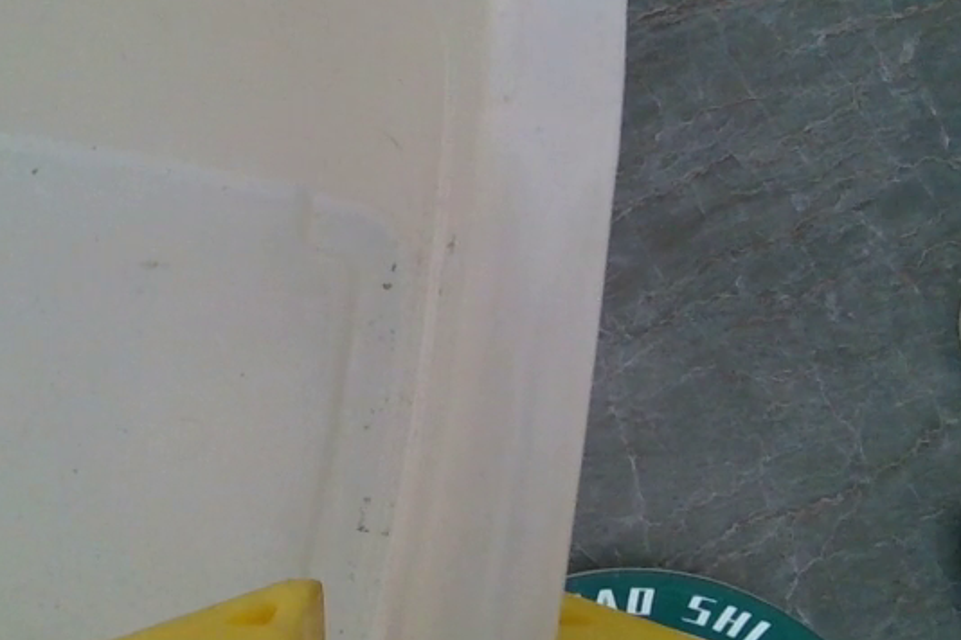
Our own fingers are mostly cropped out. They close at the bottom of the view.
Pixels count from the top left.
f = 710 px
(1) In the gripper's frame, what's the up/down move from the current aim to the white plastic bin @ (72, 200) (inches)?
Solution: Up by 0.5 inches.
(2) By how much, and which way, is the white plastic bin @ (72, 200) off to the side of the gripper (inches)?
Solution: Left by 4.6 inches.
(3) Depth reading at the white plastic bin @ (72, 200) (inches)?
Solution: 9.5 inches.
